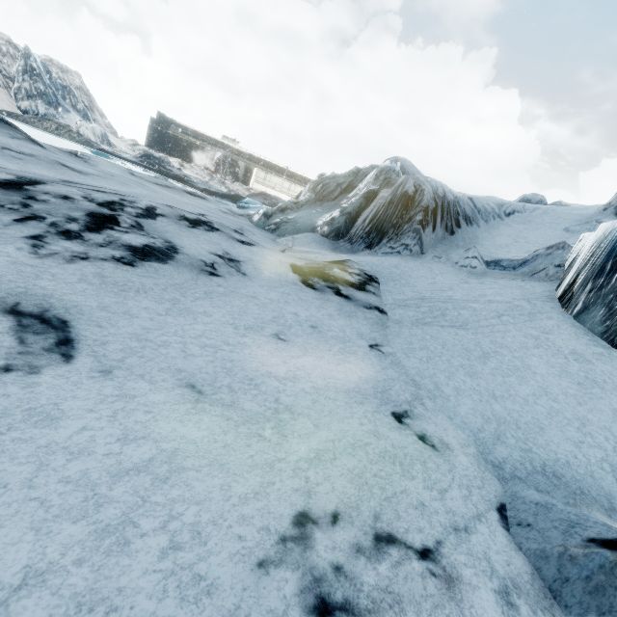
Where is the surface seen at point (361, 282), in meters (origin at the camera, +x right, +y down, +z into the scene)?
(0.94, -0.46, 5.52)

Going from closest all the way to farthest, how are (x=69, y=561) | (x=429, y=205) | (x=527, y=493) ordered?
(x=69, y=561) → (x=527, y=493) → (x=429, y=205)

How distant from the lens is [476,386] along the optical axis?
9.74 feet

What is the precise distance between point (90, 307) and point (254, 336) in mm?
1246

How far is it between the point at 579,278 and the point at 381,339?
3.64m

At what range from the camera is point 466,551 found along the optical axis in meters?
1.40

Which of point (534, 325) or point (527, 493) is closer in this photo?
point (527, 493)

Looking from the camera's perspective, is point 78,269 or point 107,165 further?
point 107,165

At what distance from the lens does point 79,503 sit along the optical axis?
1075 millimetres

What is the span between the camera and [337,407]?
2201 mm

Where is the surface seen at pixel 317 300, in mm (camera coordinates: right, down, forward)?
(128, -114, 4309)

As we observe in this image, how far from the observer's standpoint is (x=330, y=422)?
6.57 feet

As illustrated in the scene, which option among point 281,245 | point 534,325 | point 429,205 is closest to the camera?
point 534,325

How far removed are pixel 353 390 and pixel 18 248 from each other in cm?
293

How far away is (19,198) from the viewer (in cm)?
358

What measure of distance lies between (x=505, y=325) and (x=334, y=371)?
3.08m

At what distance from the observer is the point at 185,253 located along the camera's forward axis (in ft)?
12.6

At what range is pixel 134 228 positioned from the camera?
385 cm

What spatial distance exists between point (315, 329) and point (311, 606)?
254 centimetres

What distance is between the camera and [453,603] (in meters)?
1.16

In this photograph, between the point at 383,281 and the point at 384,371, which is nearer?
the point at 384,371

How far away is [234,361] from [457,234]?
8.47 metres

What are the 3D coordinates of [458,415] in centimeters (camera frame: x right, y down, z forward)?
(124, 88, 255)
